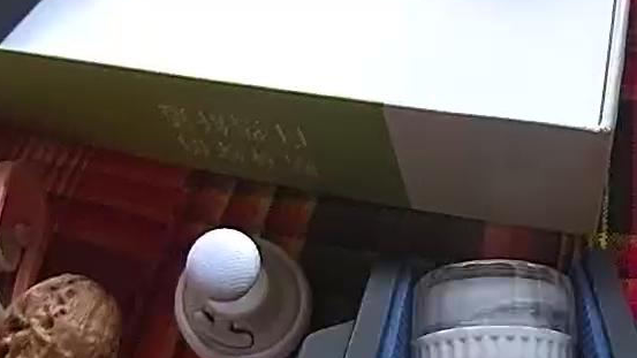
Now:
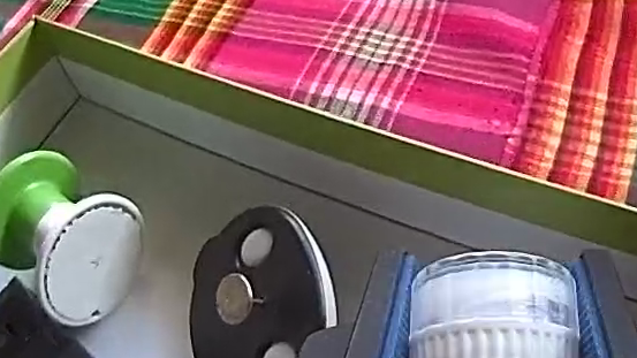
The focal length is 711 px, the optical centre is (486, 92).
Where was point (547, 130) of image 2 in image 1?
out of view
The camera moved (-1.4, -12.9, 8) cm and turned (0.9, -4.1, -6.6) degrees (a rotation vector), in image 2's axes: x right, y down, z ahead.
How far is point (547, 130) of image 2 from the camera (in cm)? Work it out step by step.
In image 1: out of view, so can't triangulate
Depth ~ 18.8 cm
